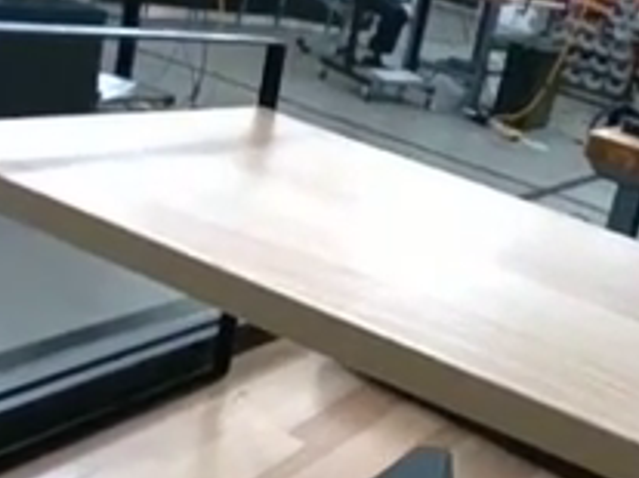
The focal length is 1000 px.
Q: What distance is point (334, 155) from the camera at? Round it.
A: 46 cm.
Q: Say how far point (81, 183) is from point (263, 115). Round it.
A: 17 cm.
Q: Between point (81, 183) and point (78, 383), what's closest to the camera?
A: Point (81, 183).
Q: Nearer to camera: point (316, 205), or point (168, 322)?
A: Point (316, 205).
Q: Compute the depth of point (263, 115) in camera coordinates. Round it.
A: 51 cm.
